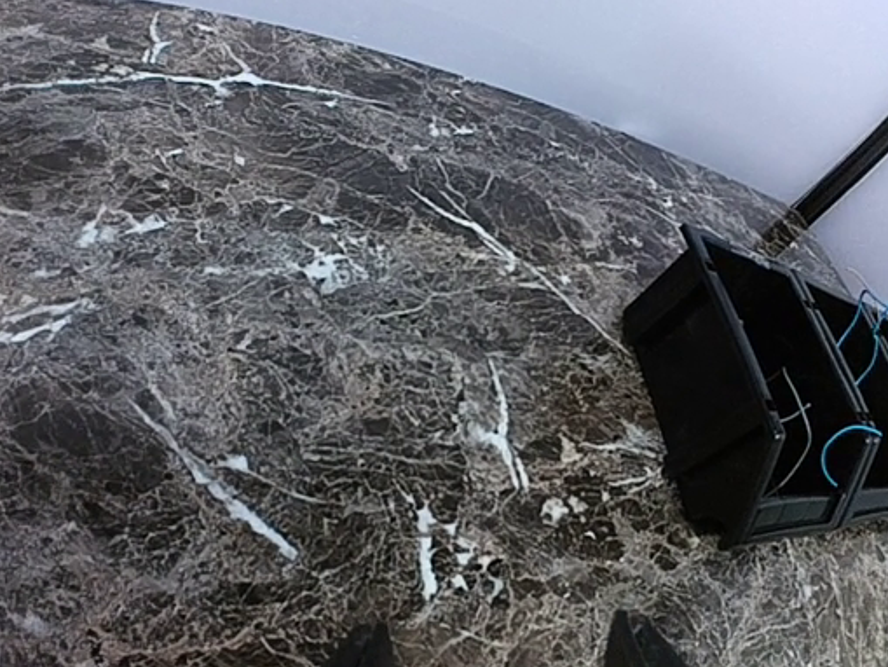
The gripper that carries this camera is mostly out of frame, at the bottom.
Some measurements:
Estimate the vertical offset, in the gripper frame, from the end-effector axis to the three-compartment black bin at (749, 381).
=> down: 4.9 centimetres
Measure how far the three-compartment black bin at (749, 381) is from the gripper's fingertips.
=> approx 22.8 centimetres
